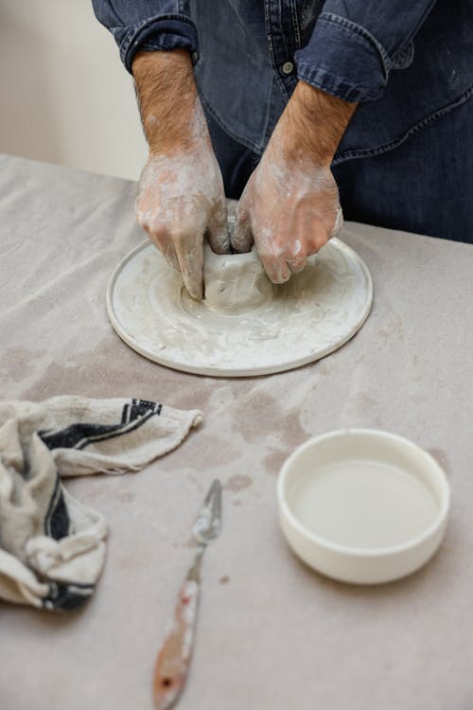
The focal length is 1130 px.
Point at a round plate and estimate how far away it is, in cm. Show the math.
Position in the image: (239, 333)
Endpoints: (111, 320), (368, 310)
Apparent size = √((368 − 111)² + (320 − 310)²) = 257 px
Real size ≈ 29.2 cm
Distance = focal length × real size / apparent size = 1130 × 29.2 / 257 = 128.4 cm
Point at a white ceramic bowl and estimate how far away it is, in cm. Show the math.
Position in the image: (362, 505)
Endpoints: (277, 489), (446, 520)
Apparent size = √((446 − 277)² + (520 − 489)²) = 172 px
Real size ≈ 15.3 cm
Distance = focal length × real size / apparent size = 1130 × 15.3 / 172 = 100.5 cm
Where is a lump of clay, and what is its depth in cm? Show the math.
Position in the image: (235, 281)
Endpoints: (203, 267), (271, 297)
Apparent size = √((271 − 203)² + (297 − 267)²) = 74 px
Real size ≈ 8.4 cm
Distance = focal length × real size / apparent size = 1130 × 8.4 / 74 = 128.3 cm
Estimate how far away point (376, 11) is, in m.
1.188
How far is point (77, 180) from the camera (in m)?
1.570
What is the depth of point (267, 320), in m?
1.283
